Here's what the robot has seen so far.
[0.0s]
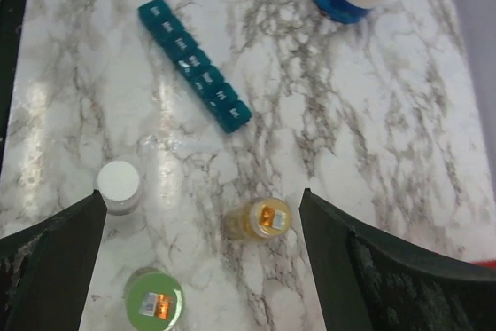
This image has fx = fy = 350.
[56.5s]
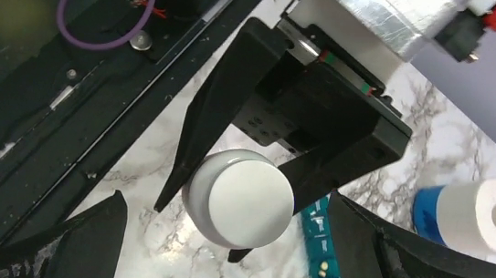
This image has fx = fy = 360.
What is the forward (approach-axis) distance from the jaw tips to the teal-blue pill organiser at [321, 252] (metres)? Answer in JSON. {"result_m": 0.134}
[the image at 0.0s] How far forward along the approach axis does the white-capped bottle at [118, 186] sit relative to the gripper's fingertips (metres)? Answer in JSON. {"result_m": 0.108}
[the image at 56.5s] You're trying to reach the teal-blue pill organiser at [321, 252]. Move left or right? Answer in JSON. {"result": "right"}
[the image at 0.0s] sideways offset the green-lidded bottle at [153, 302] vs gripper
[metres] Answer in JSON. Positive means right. {"right_m": -0.045}
